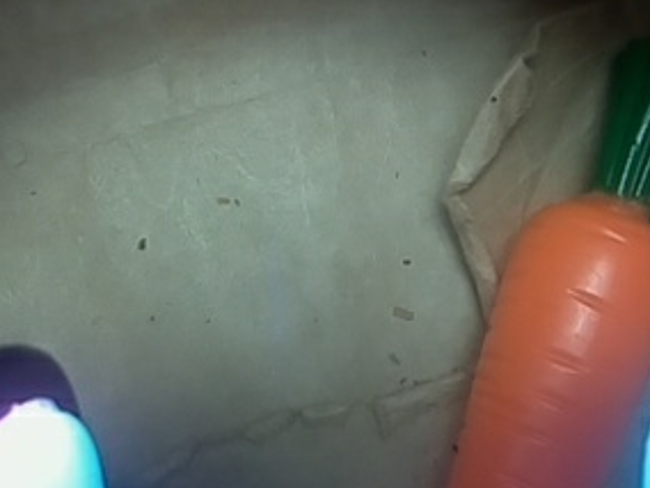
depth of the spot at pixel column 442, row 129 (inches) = 6.1
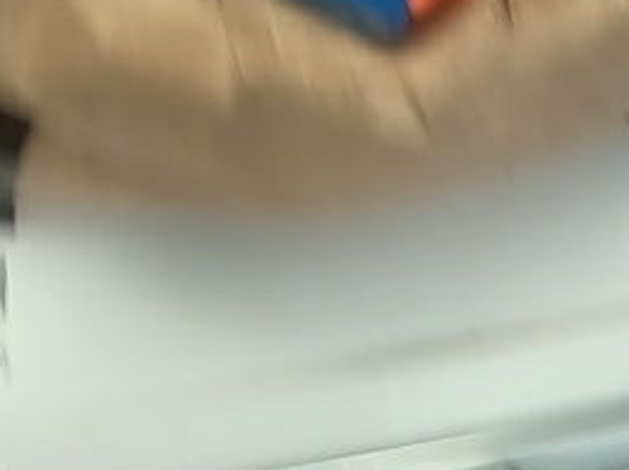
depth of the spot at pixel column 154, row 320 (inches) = 10.3
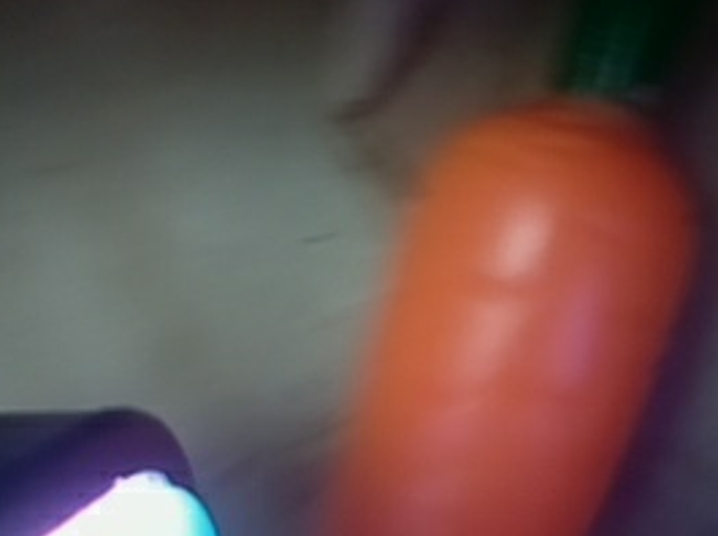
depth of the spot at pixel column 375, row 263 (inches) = 4.6
